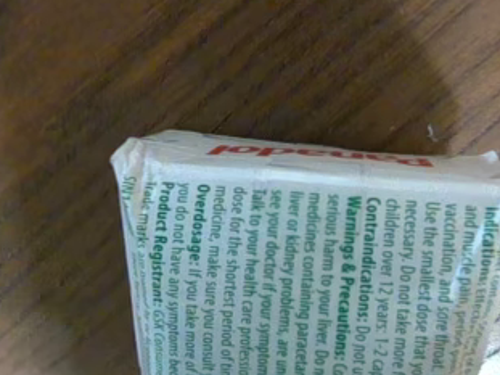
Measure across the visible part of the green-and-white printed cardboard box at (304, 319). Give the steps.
Real size: about 4.6 cm
Endpoints: (132, 319), (494, 319)
Apparent size = 494 - 132 = 362 px
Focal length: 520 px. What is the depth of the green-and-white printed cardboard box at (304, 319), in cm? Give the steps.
Distance = focal length * real size / apparent size = 520 * 4.6 / 362 = 6.6 cm
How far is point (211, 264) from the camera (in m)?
0.064
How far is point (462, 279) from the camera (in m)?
0.063
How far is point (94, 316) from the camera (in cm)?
9.4
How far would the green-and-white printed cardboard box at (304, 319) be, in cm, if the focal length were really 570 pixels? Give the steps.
Distance = focal length * real size / apparent size = 570 * 4.6 / 362 = 7.2 cm
